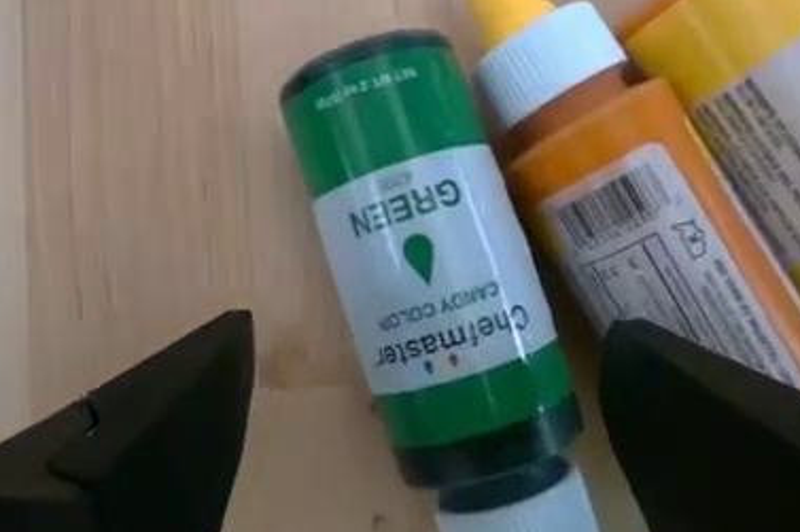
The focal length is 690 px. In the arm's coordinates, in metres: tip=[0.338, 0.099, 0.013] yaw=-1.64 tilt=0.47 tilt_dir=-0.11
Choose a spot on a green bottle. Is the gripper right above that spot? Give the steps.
Green bottle: pixel (433, 344)
Going straight down, the gripper lands at: (434, 338)
Offset right in the picture ≈ -0.001 m
Offset up in the picture ≈ 0.000 m
Picture right, in the arm's axes = (cos(yaw), sin(yaw)) = (cos(-1.64), sin(-1.64)) = (-0.069, -0.998)
Picture up, in the arm's axes = (-sin(yaw), cos(yaw)) = (0.998, -0.069)
Move = offset right × picture right + offset up × picture up = -0.001 × (-0.069, -0.998) + 0.000 × (0.998, -0.069) = (0.000, 0.001) m
Target = tip + move = (0.338, 0.099) + (0.000, 0.001) = (0.338, 0.100) m
Length of the move = √(0.000² + 0.001²) = 0.001 m
Lined up (within 0.02 m)? 0.001 < 0.02, so yes
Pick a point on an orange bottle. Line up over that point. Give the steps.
Orange bottle: pixel (669, 238)
Going straight down, the gripper lands at: (434, 338)
Offset right in the picture ≈ 0.035 m
Offset up in the picture ≈ 0.015 m
Picture right, in the arm's axes = (cos(yaw), sin(yaw)) = (cos(-1.64), sin(-1.64)) = (-0.069, -0.998)
Picture up, in the arm's axes = (-sin(yaw), cos(yaw)) = (0.998, -0.069)
Move = offset right × picture right + offset up × picture up = 0.035 × (-0.069, -0.998) + 0.015 × (0.998, -0.069) = (0.013, -0.036) m
Target = tip + move = (0.338, 0.099) + (0.013, -0.036) = (0.351, 0.063) m
Length of the move = √(0.013² + (-0.036)²) = 0.038 m
Lined up before moving (within 0.02 m)? 0.038 ≥ 0.02, so no
